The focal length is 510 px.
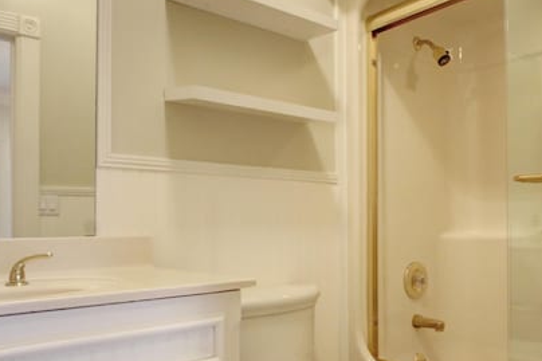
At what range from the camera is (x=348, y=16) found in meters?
2.11

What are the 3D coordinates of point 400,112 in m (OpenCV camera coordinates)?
(0.57, -0.30, 2.24)

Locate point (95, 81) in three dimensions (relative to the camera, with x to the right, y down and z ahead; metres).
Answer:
(-0.50, -0.28, 1.53)

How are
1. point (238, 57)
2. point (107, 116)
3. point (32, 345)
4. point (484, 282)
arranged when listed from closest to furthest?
point (32, 345), point (107, 116), point (238, 57), point (484, 282)

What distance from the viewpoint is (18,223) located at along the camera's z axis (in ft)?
4.50

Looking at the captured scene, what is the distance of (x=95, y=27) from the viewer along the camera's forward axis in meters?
1.54

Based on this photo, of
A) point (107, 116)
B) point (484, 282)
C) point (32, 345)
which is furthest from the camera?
point (484, 282)

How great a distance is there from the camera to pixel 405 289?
2.14 metres

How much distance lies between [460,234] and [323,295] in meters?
0.77

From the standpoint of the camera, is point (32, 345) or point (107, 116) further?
point (107, 116)

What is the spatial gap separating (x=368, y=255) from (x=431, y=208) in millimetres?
490

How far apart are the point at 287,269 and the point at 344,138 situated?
0.58 metres

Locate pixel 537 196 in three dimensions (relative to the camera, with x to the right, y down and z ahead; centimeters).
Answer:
(105, 6, 196)

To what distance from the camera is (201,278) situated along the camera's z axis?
1.16 metres

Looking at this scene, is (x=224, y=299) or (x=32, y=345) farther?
(x=224, y=299)

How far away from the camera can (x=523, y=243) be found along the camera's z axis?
78.4 inches

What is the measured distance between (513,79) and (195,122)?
1.28m

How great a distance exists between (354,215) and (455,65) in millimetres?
937

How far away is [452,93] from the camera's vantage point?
7.97 feet

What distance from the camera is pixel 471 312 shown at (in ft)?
7.12

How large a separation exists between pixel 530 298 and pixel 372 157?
841mm

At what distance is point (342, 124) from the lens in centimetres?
209

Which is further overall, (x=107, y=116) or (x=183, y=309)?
(x=107, y=116)
